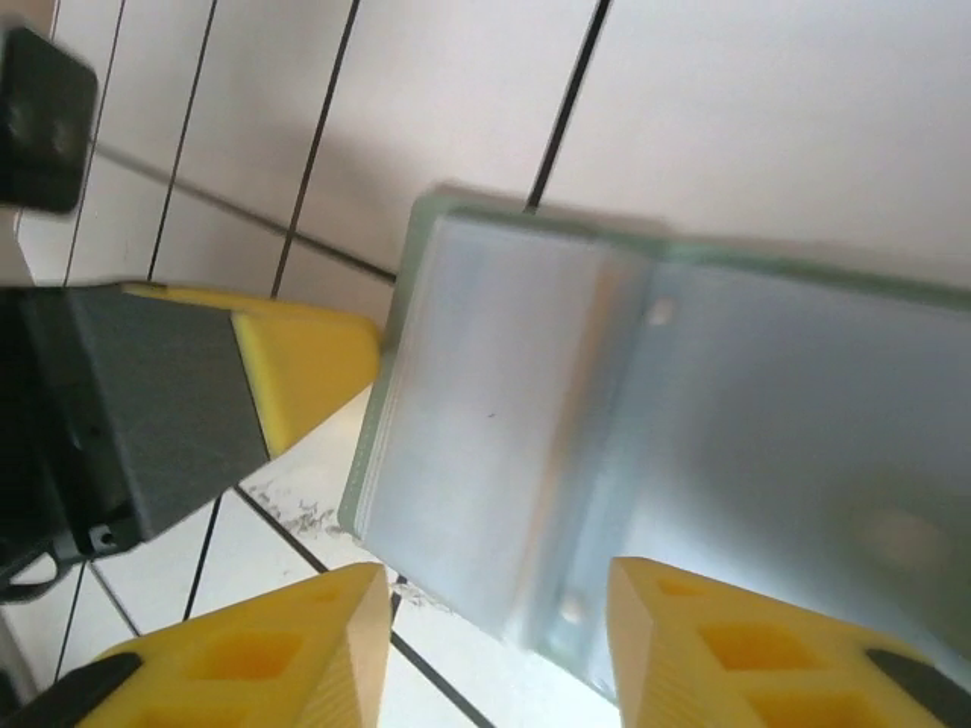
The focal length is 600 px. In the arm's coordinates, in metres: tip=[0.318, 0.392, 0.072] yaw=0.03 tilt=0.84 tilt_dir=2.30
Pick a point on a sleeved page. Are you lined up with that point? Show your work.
Sleeved page: at (607, 395)
Going straight down, the gripper lands at: (625, 549)
Error right in the picture ≈ -0.005 m
Error up in the picture ≈ 0.035 m
Picture right, in the arm's axes = (cos(yaw), sin(yaw)) = (cos(0.03), sin(0.03)) = (1.000, 0.030)
Picture up, in the arm's axes = (-sin(yaw), cos(yaw)) = (-0.030, 1.000)
Move = error right × picture right + error up × picture up = -0.005 × (1.000, 0.030) + 0.035 × (-0.030, 1.000) = (-0.006, 0.035) m
Target = tip + move = (0.318, 0.392) + (-0.006, 0.035) = (0.312, 0.427) m
Distance to move = √((-0.006)² + 0.035²) = 0.036 m
Lined up (within 0.02 m)? 0.036 ≥ 0.02, so no
